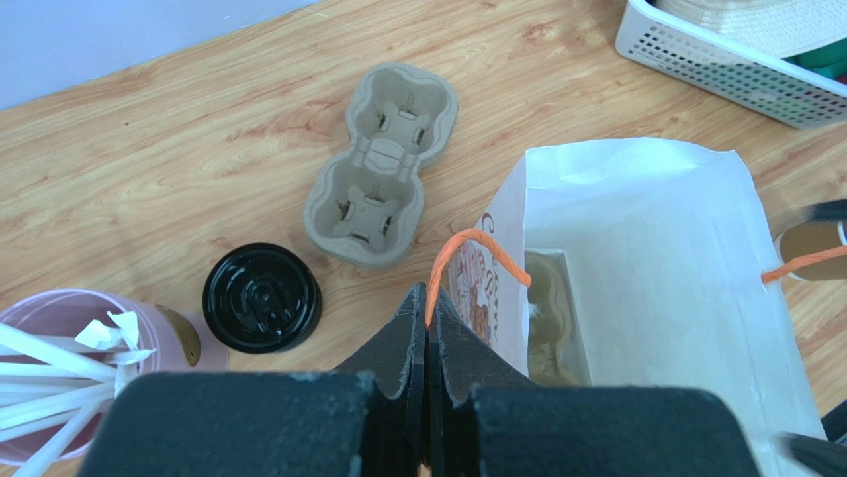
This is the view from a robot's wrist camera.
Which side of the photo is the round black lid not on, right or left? right
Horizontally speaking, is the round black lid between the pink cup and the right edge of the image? yes
